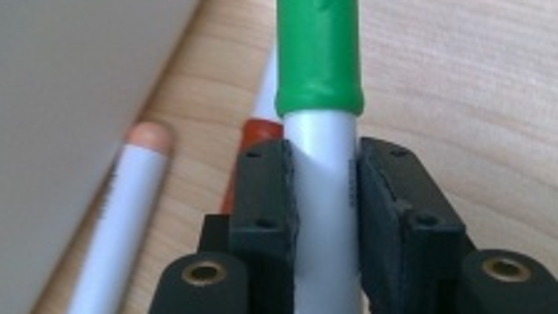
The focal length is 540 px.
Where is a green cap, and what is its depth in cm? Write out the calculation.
Position in the image: (317, 76)
Edge pixels: (277, 1), (354, 1)
Size in pixels = 354 - 277 = 77 px
Real size ~ 1.3 cm
Distance from the camera = focal length * real size / size in pixels = 540 * 1.3 / 77 = 9.1 cm
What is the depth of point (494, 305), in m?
0.062
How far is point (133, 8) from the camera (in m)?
0.152
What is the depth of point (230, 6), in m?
0.194
